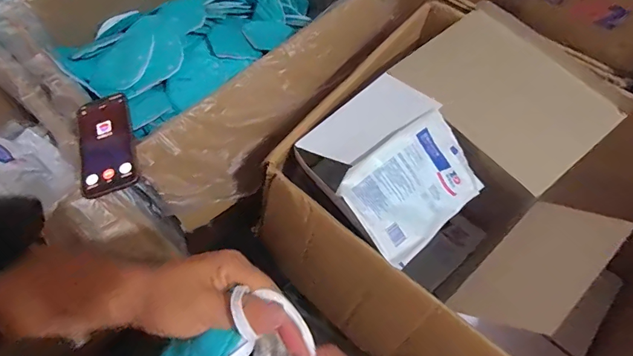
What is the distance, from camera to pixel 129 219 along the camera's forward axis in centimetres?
54.4

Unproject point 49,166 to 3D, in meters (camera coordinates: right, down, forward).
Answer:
(-0.449, -0.018, 0.639)

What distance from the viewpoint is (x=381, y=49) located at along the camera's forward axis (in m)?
0.639

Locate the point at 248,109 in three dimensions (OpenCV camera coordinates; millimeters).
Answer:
(-108, -108, 627)

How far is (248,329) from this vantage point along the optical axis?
252 mm

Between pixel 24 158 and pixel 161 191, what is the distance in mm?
256

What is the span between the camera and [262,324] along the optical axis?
0.253m

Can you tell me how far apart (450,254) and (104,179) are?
0.545m

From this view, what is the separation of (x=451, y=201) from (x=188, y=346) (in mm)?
396

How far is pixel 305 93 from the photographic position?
2.249 feet

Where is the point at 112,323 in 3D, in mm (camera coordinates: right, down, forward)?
(-138, 98, 267)

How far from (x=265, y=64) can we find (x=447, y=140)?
0.951 feet

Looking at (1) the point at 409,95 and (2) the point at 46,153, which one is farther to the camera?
(2) the point at 46,153

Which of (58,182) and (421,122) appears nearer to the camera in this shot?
(421,122)

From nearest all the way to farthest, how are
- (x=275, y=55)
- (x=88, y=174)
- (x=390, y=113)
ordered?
(x=88, y=174), (x=390, y=113), (x=275, y=55)

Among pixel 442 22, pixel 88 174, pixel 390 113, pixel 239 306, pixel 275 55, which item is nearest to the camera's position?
pixel 239 306

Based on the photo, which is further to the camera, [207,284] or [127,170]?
[127,170]

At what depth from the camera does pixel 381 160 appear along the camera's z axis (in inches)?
20.72

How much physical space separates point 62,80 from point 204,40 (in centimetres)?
24.9

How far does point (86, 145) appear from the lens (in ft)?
1.731

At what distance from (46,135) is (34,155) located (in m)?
0.112

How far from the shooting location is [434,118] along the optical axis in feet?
1.869

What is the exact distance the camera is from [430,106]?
573mm
